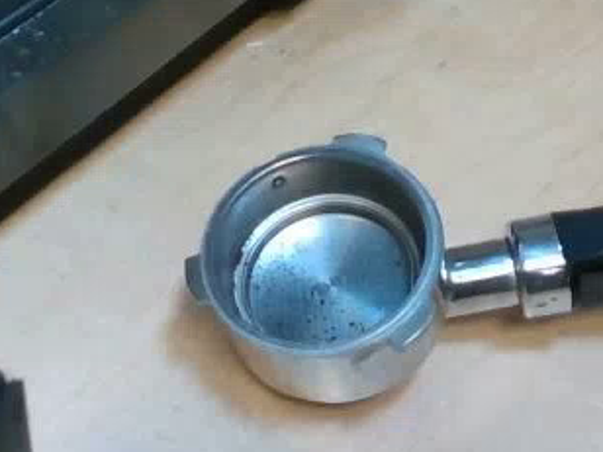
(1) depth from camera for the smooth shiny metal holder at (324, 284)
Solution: 0.311 metres from the camera.
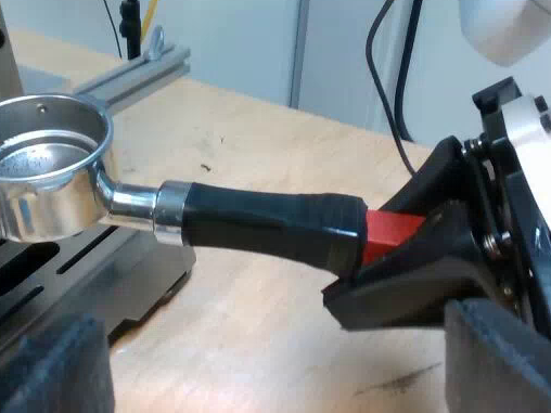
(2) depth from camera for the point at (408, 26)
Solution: 1.223 metres from the camera.
